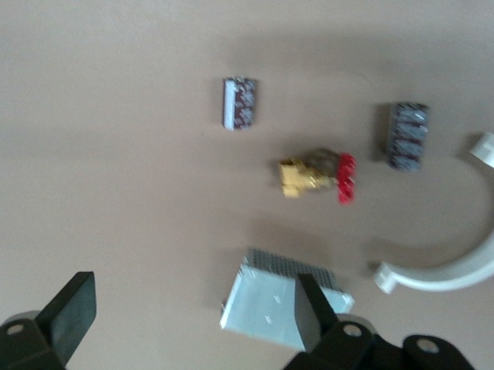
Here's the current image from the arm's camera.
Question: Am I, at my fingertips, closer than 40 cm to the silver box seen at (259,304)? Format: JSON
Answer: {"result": true}

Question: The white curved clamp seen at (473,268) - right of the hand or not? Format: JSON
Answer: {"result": true}

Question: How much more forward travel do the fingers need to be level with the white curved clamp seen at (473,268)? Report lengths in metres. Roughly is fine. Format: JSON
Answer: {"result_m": 0.20}

